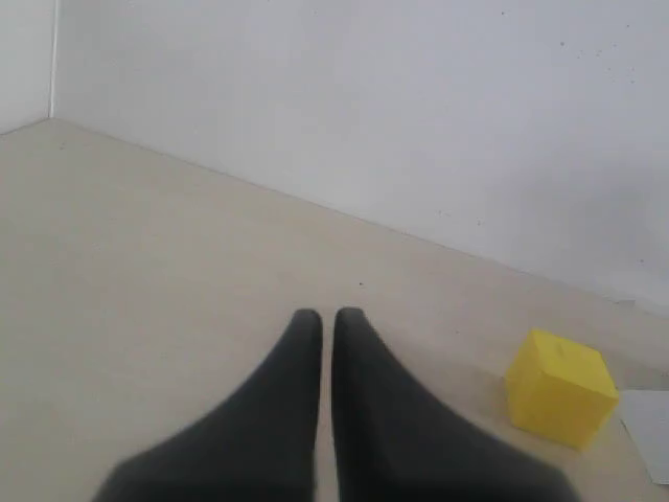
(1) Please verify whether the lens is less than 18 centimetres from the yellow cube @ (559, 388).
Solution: Nope.
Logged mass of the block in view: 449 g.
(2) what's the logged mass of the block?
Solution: The block's logged mass is 449 g.
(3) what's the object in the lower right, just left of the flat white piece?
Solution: a yellow cube
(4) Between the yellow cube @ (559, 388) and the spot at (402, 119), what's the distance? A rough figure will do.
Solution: Somewhere around 36 centimetres.
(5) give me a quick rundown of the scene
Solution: Two dark gripper fingers point into view over a mostly empty beige surface. A yellow cube sits at the lower right, with a flat white piece next to it at the image edge. A plain white vertical surface with a few dark specks runs along the back.
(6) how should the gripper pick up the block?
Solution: Close the fingers on two opposite side faces, keep them level, and lift straight up.
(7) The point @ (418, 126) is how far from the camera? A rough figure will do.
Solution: The camera is 64 centimetres from the point @ (418, 126).
